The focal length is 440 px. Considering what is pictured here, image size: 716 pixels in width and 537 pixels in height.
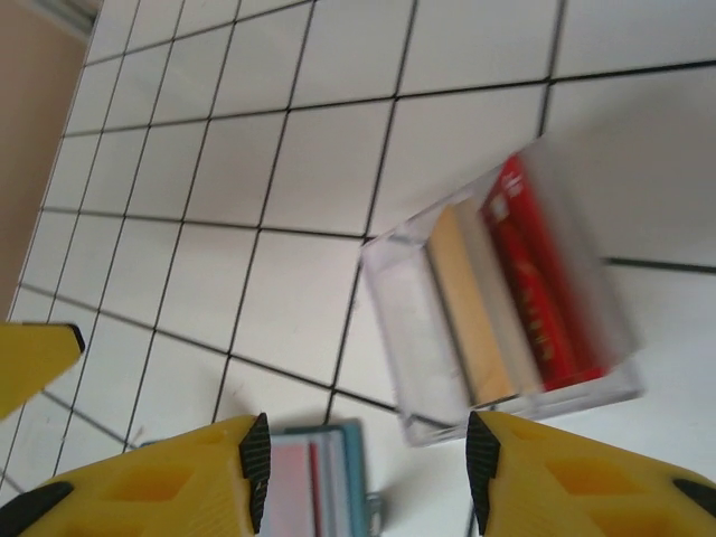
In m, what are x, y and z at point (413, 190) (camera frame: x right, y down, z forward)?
(0.035, -0.052, 0.280)

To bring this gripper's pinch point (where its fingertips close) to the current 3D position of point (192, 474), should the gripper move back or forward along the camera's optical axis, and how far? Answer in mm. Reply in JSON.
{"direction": "back", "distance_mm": 27}

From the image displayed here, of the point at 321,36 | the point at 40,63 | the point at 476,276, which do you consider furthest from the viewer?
the point at 40,63

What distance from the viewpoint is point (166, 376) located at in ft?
1.214

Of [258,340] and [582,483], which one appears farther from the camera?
[258,340]

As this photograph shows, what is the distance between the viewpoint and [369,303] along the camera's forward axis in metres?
0.281

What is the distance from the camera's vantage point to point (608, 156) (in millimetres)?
224

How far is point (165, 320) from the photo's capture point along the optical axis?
0.386 m

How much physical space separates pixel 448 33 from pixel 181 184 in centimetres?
26.7

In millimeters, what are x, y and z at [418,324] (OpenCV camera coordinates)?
(36, 30, 258)

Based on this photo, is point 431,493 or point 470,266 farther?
point 431,493

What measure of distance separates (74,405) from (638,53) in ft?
1.756

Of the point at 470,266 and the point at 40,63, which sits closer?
the point at 470,266

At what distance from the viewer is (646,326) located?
7.95 inches

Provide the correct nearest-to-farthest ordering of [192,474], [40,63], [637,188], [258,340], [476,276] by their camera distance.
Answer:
1. [192,474]
2. [476,276]
3. [637,188]
4. [258,340]
5. [40,63]

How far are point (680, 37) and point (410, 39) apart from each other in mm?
158

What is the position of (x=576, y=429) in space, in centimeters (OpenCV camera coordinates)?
(10.4, 7.4, 20.8)

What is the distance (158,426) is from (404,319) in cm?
23.9

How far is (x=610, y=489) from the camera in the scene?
0.066 meters

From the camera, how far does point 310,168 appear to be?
33.1 centimetres

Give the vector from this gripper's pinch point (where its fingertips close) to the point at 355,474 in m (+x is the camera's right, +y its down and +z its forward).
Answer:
(-0.003, 0.082, 0.162)

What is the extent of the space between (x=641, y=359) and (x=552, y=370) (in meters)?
0.069

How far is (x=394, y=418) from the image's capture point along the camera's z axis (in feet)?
0.842

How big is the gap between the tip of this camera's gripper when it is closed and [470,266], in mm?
110

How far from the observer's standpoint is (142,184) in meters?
0.450

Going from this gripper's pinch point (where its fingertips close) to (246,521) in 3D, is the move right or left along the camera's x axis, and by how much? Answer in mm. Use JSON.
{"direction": "left", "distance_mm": 22}

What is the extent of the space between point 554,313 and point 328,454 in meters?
0.160
